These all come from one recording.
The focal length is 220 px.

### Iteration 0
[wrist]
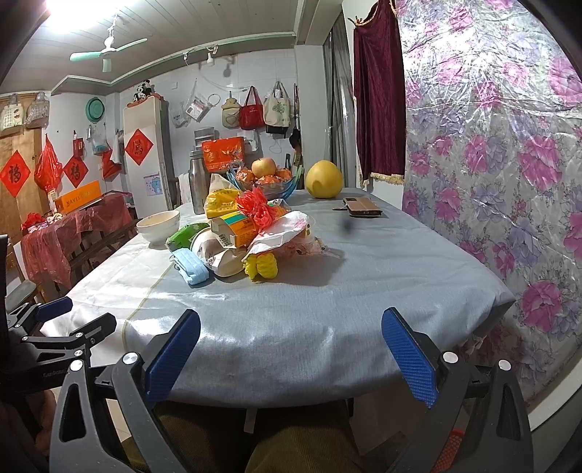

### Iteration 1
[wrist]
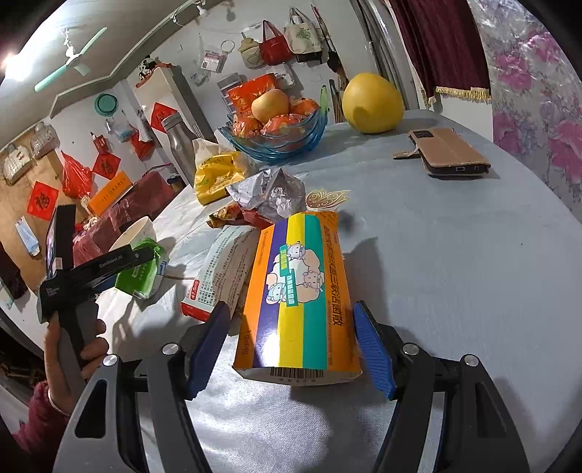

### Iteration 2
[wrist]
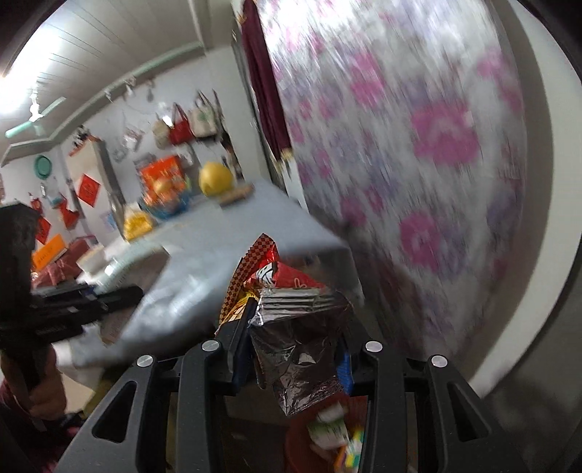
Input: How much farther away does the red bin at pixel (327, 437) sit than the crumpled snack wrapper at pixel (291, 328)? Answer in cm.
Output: 23.2 centimeters
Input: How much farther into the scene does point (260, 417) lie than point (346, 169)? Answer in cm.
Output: 8.4 centimeters
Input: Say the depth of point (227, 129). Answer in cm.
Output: 223.1 centimeters
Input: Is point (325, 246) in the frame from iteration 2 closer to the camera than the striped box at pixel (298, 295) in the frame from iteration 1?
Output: no
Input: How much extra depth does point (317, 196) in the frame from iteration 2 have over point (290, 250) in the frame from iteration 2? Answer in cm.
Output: 51.0 centimeters
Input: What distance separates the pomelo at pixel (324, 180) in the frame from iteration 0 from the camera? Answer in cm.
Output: 70.5 centimeters
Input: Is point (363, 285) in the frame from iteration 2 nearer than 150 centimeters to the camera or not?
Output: yes
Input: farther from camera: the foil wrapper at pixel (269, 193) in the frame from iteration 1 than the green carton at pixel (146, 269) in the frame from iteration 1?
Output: no
